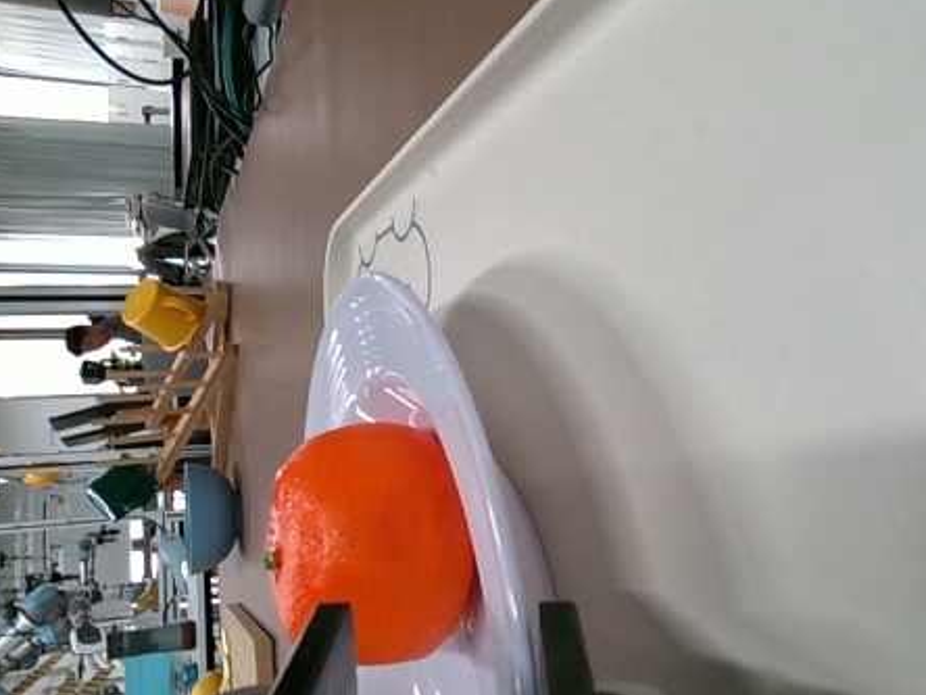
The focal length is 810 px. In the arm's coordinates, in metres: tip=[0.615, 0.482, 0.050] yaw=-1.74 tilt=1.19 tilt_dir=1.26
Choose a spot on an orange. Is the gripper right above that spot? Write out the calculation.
Orange: pixel (374, 533)
Going straight down, the gripper lands at: (624, 614)
Gap right in the image ~ -0.056 m
Gap up in the image ~ 0.012 m
Image right, in the arm's axes = (cos(yaw), sin(yaw)) = (cos(-1.74), sin(-1.74)) = (-0.168, -0.986)
Image up, in the arm's axes = (-sin(yaw), cos(yaw)) = (0.986, -0.168)
Move = gap right * image right + gap up * image up = -0.056 * (-0.168, -0.986) + 0.012 * (0.986, -0.168) = (0.021, 0.053) m
Goal = tip + move = (0.615, 0.482) + (0.021, 0.053) = (0.636, 0.535) m
Distance to move = sqrt(0.021**2 + 0.053**2) = 0.057 m
Lined up (within 0.02 m)? 0.057 >= 0.02, so no
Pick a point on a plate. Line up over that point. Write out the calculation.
Plate: pixel (374, 345)
Going straight down, the gripper lands at: (624, 614)
Gap right in the image ~ -0.092 m
Gap up in the image ~ 0.062 m
Image right, in the arm's axes = (cos(yaw), sin(yaw)) = (cos(-1.74), sin(-1.74)) = (-0.168, -0.986)
Image up, in the arm's axes = (-sin(yaw), cos(yaw)) = (0.986, -0.168)
Move = gap right * image right + gap up * image up = -0.092 * (-0.168, -0.986) + 0.062 * (0.986, -0.168) = (0.077, 0.080) m
Goal = tip + move = (0.615, 0.482) + (0.077, 0.080) = (0.692, 0.562) m
Distance to move = sqrt(0.077**2 + 0.080**2) = 0.111 m
Lined up already (within 0.02 m)? 0.111 >= 0.02, so no
